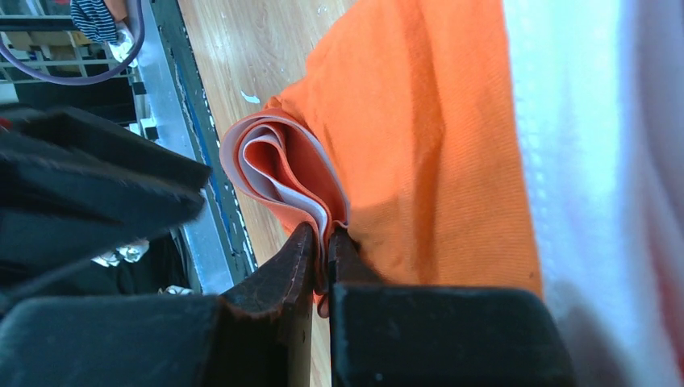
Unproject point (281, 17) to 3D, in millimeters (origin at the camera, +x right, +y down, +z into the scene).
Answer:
(-27, -82, 161)

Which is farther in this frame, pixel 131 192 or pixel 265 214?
pixel 265 214

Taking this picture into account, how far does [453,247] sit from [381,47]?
0.189ft

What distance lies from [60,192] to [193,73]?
0.802ft

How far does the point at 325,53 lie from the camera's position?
0.119m

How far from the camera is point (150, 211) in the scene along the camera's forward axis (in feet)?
0.500

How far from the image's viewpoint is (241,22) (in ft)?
0.674

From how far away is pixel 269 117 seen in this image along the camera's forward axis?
0.457ft

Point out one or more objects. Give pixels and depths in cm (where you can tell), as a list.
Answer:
- orange underwear [427,121]: 8.8 cm
- white trim band [588,144]

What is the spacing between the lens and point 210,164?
0.376m

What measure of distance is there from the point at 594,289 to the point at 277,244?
20.8 cm

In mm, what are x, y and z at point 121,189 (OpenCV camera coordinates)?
(-92, -1, 146)

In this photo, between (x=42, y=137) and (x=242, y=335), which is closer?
(x=242, y=335)

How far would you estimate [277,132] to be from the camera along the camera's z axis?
13.8 cm

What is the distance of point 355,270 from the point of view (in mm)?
92

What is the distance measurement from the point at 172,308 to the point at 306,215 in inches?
4.18

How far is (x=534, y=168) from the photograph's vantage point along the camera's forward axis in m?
0.064

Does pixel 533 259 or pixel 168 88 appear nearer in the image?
pixel 533 259
